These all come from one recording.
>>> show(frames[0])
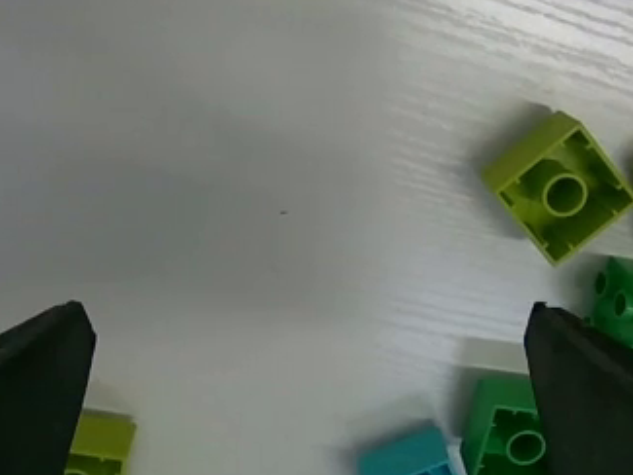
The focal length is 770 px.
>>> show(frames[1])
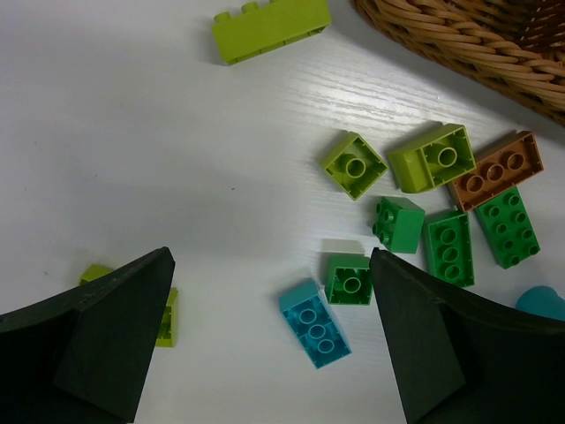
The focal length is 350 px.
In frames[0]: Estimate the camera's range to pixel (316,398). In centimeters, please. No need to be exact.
26
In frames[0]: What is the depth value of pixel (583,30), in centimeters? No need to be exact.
22
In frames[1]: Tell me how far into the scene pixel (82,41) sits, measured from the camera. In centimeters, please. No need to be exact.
20
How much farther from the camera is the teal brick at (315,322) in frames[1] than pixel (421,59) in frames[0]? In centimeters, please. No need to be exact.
4
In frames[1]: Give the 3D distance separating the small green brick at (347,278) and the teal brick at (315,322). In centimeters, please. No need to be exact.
4
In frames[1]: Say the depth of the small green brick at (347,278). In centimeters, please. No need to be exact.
25
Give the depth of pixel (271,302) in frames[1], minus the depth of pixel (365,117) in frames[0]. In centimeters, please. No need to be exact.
4
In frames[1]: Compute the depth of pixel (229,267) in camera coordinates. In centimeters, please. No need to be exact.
26
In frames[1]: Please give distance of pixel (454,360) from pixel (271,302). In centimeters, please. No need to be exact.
20
